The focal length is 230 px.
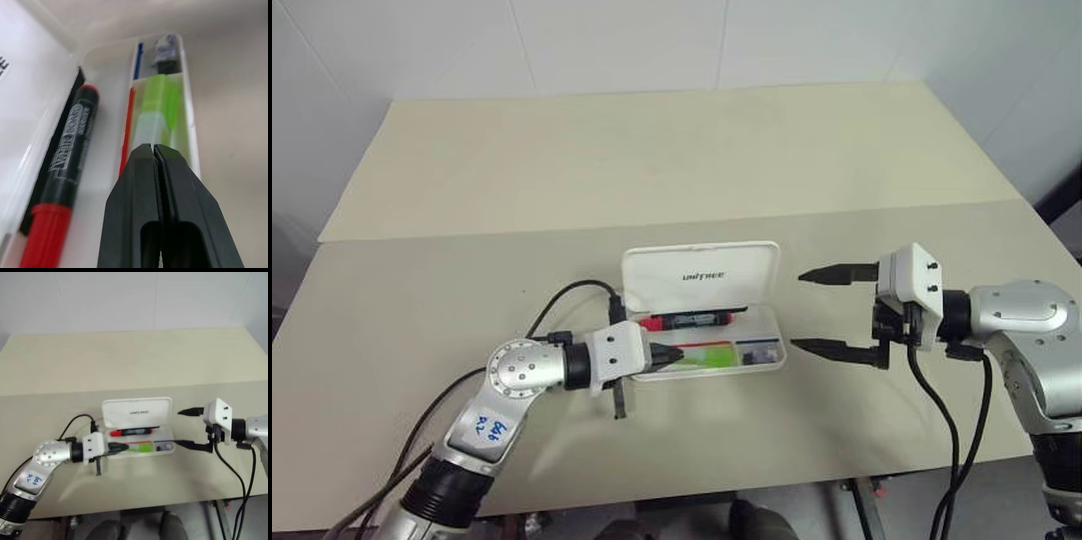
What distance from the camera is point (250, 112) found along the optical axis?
0.142 metres

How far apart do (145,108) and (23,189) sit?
82 millimetres

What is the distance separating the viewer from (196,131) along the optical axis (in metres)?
0.143

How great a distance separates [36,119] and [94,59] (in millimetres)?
98

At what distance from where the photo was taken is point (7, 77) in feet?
0.484

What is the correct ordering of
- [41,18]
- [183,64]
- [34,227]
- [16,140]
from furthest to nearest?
1. [41,18]
2. [183,64]
3. [16,140]
4. [34,227]

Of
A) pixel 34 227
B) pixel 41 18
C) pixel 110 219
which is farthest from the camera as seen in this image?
pixel 41 18

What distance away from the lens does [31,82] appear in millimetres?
160

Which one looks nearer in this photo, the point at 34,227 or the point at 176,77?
the point at 34,227

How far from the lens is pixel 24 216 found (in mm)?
118

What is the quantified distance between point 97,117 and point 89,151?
0.029 m

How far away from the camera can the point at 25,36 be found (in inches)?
6.83

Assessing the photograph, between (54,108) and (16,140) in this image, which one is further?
(54,108)

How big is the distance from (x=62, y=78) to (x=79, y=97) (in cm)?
3.9

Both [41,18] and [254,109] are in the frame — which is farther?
[41,18]

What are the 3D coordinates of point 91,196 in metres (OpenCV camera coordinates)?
(-0.024, 0.035, 0.129)

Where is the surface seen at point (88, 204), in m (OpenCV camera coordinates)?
(-0.025, 0.039, 0.127)

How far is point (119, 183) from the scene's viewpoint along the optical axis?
2.81 inches

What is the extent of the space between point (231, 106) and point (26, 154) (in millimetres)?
131

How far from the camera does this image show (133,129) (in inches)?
5.53

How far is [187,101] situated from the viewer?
14.6 centimetres

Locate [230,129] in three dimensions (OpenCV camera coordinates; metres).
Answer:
(0.058, -0.003, 0.138)

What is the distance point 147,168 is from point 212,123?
8.5cm
